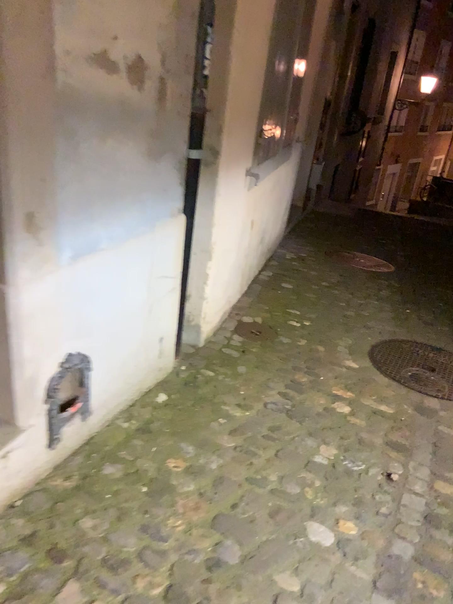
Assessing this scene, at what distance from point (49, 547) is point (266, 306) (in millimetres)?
2296

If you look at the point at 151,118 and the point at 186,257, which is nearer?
the point at 151,118

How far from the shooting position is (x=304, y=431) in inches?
86.1

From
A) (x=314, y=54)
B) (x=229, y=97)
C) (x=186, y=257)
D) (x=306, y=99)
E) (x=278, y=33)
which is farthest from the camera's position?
(x=306, y=99)

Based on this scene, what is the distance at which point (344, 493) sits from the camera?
1.86 m

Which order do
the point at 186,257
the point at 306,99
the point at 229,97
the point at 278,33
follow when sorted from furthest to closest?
the point at 306,99 > the point at 278,33 > the point at 186,257 > the point at 229,97

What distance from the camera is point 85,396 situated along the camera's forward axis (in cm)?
183

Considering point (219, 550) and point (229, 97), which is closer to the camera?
point (219, 550)

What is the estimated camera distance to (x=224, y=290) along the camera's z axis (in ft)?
10.2

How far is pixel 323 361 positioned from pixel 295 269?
5.48 feet

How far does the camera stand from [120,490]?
66.0 inches

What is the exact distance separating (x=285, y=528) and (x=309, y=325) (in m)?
1.80

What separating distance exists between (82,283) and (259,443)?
975mm

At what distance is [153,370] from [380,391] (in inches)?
47.6

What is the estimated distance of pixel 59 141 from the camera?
4.48ft

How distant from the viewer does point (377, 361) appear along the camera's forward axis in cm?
299

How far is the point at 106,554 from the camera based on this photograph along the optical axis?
144cm

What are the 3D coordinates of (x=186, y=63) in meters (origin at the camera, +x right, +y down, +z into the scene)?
(-0.15, -0.87, 1.87)

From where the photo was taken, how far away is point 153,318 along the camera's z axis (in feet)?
7.28

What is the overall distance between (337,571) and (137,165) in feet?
4.82

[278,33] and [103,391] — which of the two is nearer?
[103,391]

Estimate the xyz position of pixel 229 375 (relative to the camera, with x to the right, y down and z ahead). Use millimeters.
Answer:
(16, 403, 2529)

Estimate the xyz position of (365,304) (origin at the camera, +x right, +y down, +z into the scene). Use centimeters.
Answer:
(109, 7, 388)
